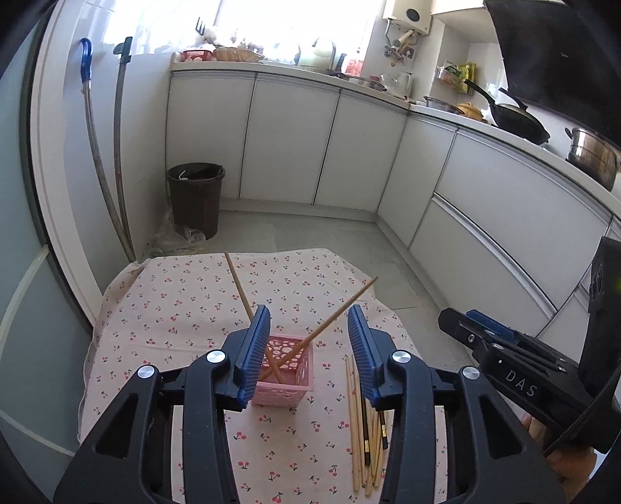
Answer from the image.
Looking at this photo, what's the depth of point (391, 354)?
8.2 cm from the camera.

Which of the cherry-print cloth at (186, 310) or point (224, 167) is the shorter distance from the camera?
the cherry-print cloth at (186, 310)

In the actual world, point (470, 294) is how far from point (224, 167)?
I get 121.5 cm.

Can you tell me which is farther away, point (128, 217) or point (408, 382)?
The more distant is point (128, 217).

What's the camera depth reading for point (146, 346)?
31.1 cm.

